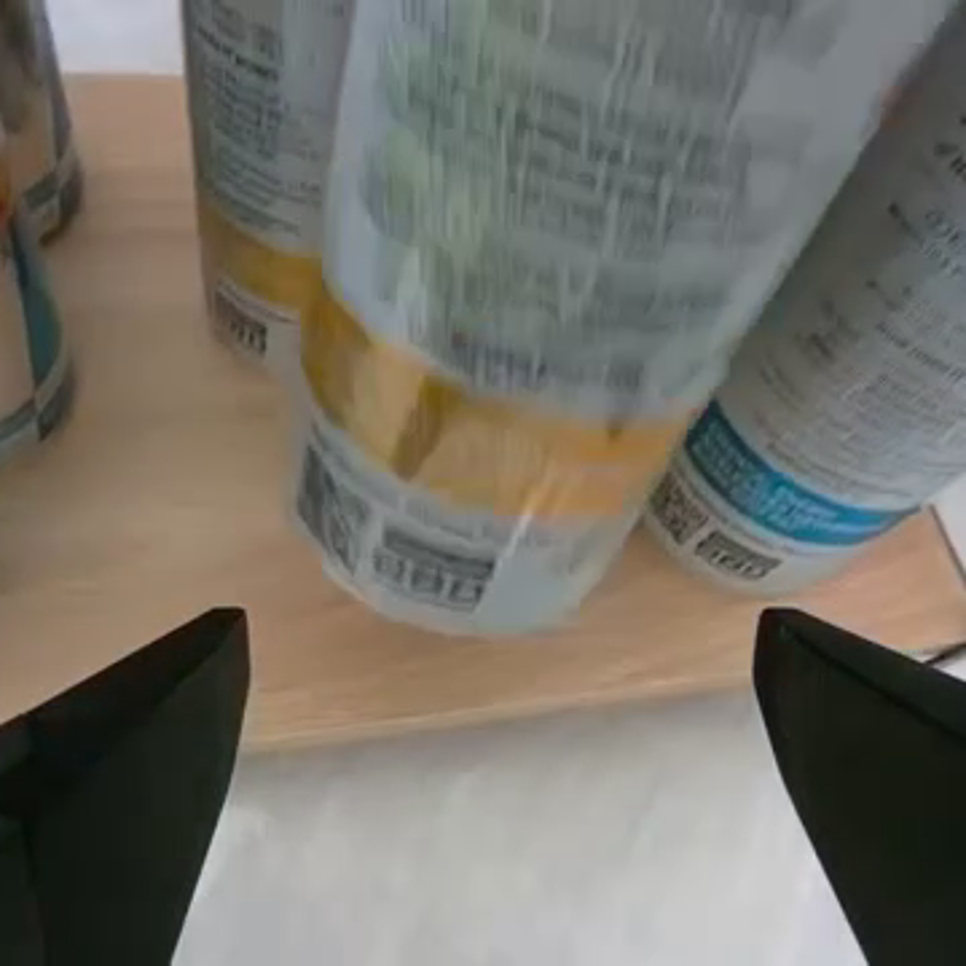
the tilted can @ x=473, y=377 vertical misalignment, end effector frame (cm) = up 3.3
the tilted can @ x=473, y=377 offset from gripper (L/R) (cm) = left 0.3
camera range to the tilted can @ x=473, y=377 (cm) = 10.1
